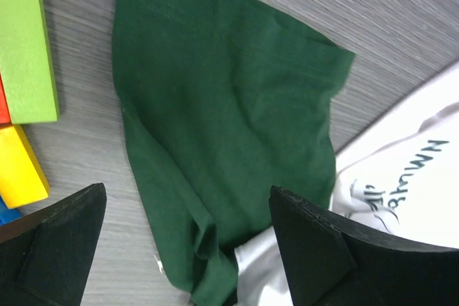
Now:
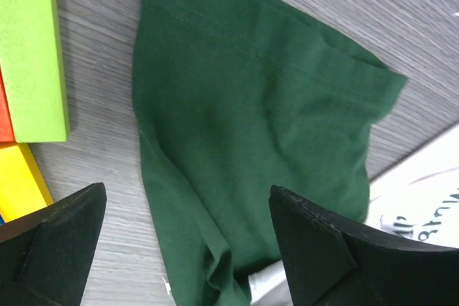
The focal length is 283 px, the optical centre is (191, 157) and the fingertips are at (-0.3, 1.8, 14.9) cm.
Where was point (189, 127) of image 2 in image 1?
[166, 106]
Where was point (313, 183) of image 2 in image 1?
[284, 153]
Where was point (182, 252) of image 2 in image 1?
[169, 226]
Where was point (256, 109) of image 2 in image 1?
[225, 87]
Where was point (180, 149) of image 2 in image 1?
[161, 127]
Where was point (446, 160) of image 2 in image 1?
[402, 130]
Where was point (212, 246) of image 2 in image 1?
[198, 220]
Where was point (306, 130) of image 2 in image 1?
[271, 103]
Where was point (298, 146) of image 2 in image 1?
[266, 119]
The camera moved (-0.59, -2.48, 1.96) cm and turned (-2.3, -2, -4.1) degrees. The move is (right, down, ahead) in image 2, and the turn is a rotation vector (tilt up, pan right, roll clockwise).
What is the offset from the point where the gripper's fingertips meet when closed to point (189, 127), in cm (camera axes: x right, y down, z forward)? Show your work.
Same point in image 1: (166, 106)
Lens distortion: small
Without the rotation = (166, 106) rotated by (2.3, 2, 4.1) degrees = (180, 93)
Parallax in y = 93 - 127 = -34 px
Pixels from centre = 93 - 157 = -64 px
Depth = (focal length * move down - pixels from centre * move ahead) / parallax = (283 * (-2.48) - (-64) * 1.96) / (-34) = (-701.84 - (-125.44)) / (-34) = -576.4 / (-34) = 17.0 cm
Right of the camera = (x - centre x) * depth / focal length = (189 - 191) * 17.0 / 283 = -0.1 cm
Down from the camera = (y - centre y) * depth / focal length = (127 - 157) * 17.0 / 283 = -1.8 cm
Offset = (right, down, depth) - fingertips = (-0.1, -1.8, 17.0) - (-0.3, 1.8, 14.9) = (0.2, -3.6, 2.1) cm
Would the fingertips close on that exact spot? no
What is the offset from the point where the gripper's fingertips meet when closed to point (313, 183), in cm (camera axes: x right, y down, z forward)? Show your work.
Same point in image 1: (284, 153)
Lens distortion: small
Without the rotation = (284, 153) rotated by (2.3, 2, 4.1) degrees = (296, 149)
Parallax in y = 149 - 183 = -34 px
Pixels from centre = 149 - 157 = -8 px
Depth = (focal length * move down - pixels from centre * move ahead) / parallax = (283 * (-2.48) - (-8) * 1.96) / (-34) = (-701.84 - (-15.68)) / (-34) = -686.16 / (-34) = 20.2 cm
Right of the camera = (x - centre x) * depth / focal length = (313 - 191) * 20.2 / 283 = 8.7 cm
Down from the camera = (y - centre y) * depth / focal length = (183 - 157) * 20.2 / 283 = 1.9 cm
Offset = (right, down, depth) - fingertips = (8.7, 1.9, 20.2) - (-0.3, 1.8, 14.9) = (9.0, 0.1, 5.3) cm
Would the fingertips close on that exact spot? no
